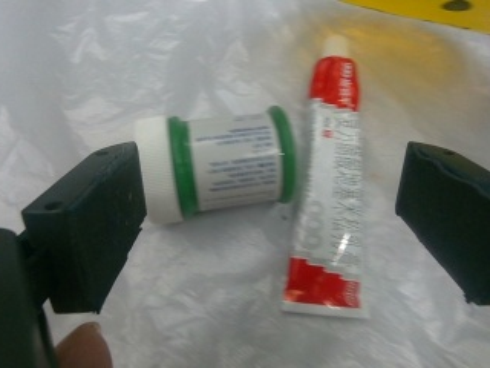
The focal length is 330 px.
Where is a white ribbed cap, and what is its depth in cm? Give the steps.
Pixel: (152, 128)
Opposite edges: (149, 118), (166, 222)
Size in the image = √((166 − 149)² + (222 − 118)²) = 105 px
True size ≈ 4.0 cm
Depth = focal length × true size ÷ size in the image = 330 × 4.0 ÷ 105 = 12.6 cm
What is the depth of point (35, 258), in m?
0.06
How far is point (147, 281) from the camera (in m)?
0.13
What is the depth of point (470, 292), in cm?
7.3
